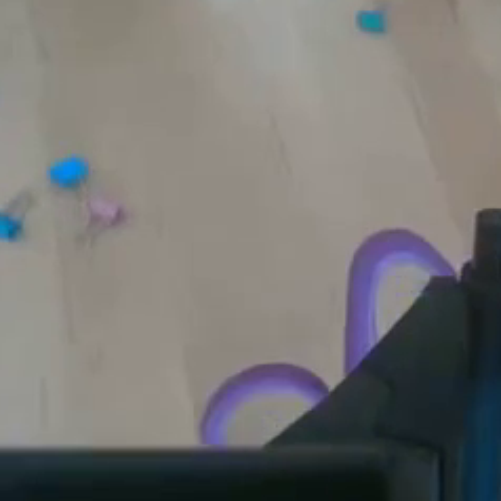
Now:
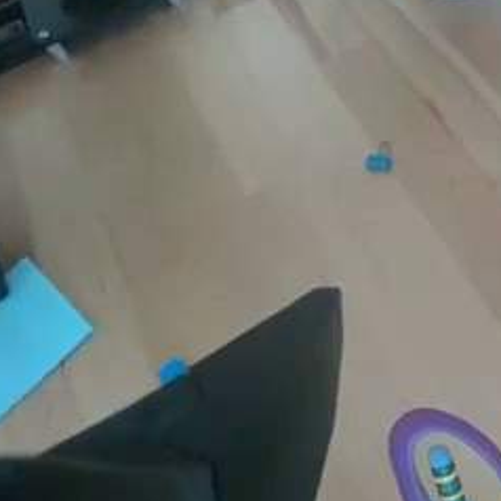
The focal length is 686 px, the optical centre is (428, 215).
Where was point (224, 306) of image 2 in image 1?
[149, 119]
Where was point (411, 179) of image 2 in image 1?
[401, 51]
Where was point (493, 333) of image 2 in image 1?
[447, 236]
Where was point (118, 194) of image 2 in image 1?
out of view
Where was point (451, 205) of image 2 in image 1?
[437, 90]
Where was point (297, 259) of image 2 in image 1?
[249, 95]
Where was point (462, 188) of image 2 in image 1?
[453, 76]
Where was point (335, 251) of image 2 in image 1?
[295, 99]
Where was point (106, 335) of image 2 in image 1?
out of view
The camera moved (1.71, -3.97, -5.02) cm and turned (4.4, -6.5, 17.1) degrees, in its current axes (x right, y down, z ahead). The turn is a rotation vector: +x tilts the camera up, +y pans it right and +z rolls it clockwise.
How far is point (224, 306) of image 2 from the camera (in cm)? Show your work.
In image 1: (149, 119)
Lens distortion: small
With the camera's turn undone = (149, 119) rotated by (-4.4, 6.5, -17.1) degrees = (228, 245)
Parallax in y = 245 - 306 = -61 px
Pixels from centre = 245 - 215 = 30 px
Depth = (focal length * move down - pixels from centre * move ahead) / parallax = (686 * (-3.97) - 30 * (-5.02)) / (-61) = (-2723.42 - (-150.6)) / (-61) = -2572.82 / (-61) = 42.2 cm
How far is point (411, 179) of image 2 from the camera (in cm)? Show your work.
In image 1: (401, 51)
Lens distortion: small
With the camera's turn undone = (401, 51) rotated by (-4.4, 6.5, -17.1) degrees = (439, 109)
Parallax in y = 109 - 179 = -70 px
Pixels from centre = 109 - 215 = -106 px
Depth = (focal length * move down - pixels from centre * move ahead) / parallax = (686 * (-3.97) - (-106) * (-5.02)) / (-70) = (-2723.42 - 532.12) / (-70) = -3255.54 / (-70) = 46.5 cm
